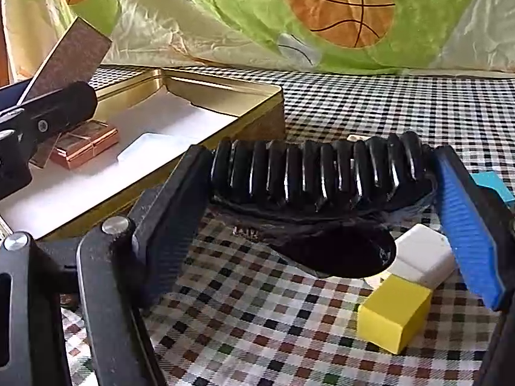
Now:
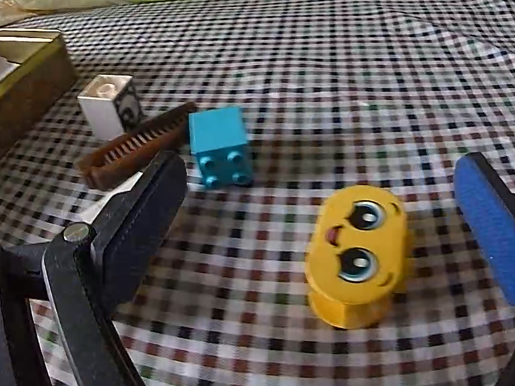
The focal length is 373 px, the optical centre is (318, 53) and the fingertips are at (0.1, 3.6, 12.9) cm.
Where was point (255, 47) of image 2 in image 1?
[463, 127]
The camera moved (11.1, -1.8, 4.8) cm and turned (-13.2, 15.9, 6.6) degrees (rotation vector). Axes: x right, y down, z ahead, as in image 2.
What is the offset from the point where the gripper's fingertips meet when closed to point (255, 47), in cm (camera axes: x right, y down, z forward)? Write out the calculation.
Same point in image 1: (463, 127)
Lens distortion: too large to triangulate
Depth by eye: about 36.4 cm
Right of the camera = (x - centre x) * depth / focal length = (255 - 318) * 36.4 / 373 = -6.1 cm
Down from the camera = (y - centre y) * depth / focal length = (47 - 53) * 36.4 / 373 = -0.6 cm
Offset = (right, down, depth) - fingertips = (-6.1, -0.6, 36.4) - (0.1, 3.6, 12.9) = (-6.2, -4.2, 23.5) cm
Between the fingers? no
